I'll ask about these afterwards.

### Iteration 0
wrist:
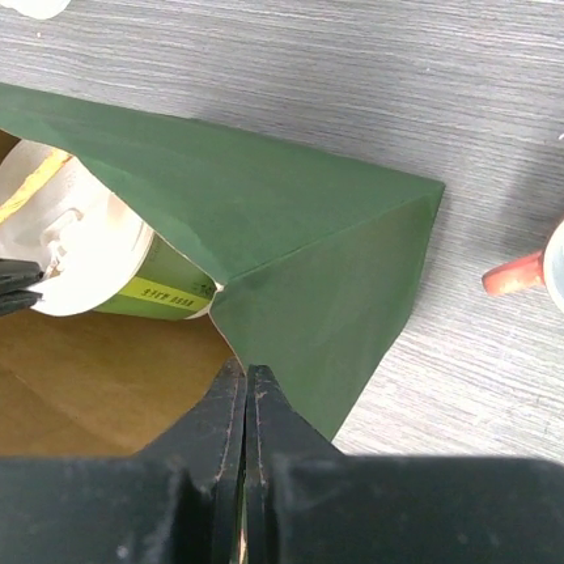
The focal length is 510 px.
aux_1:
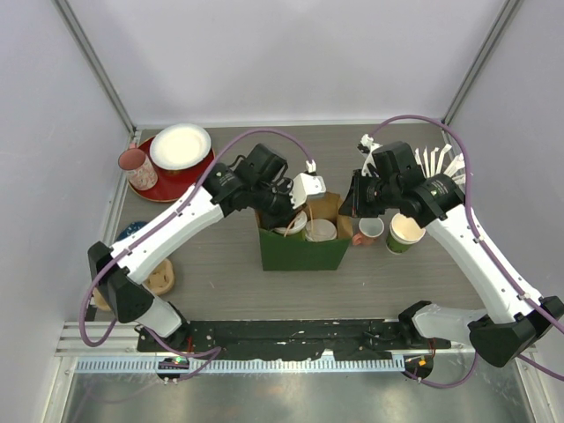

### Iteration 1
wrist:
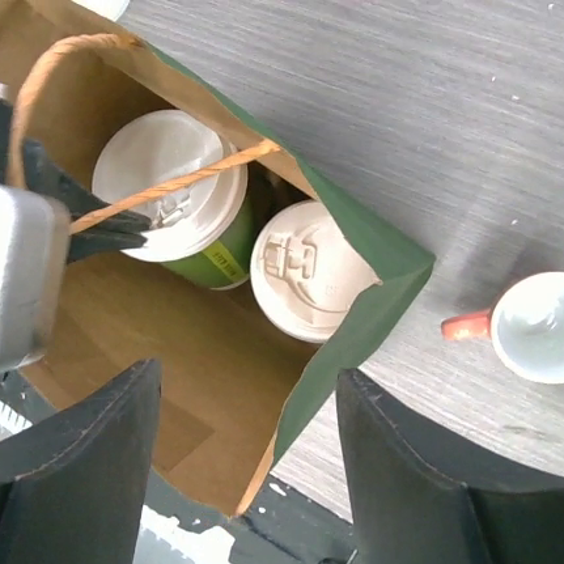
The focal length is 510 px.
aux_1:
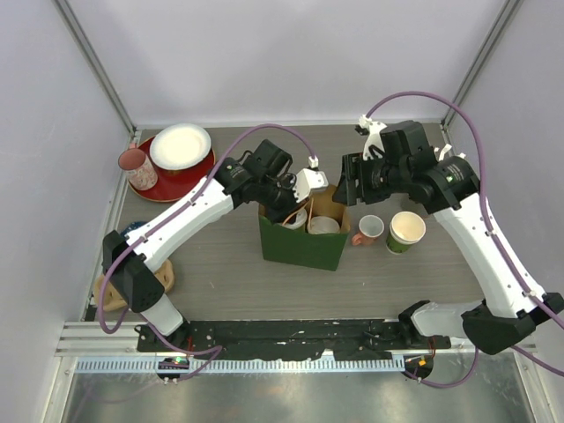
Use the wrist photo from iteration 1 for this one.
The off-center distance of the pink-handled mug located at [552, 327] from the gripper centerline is 214 millimetres to the right.
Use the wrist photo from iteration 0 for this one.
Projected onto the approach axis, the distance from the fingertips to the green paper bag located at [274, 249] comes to 21 millimetres.
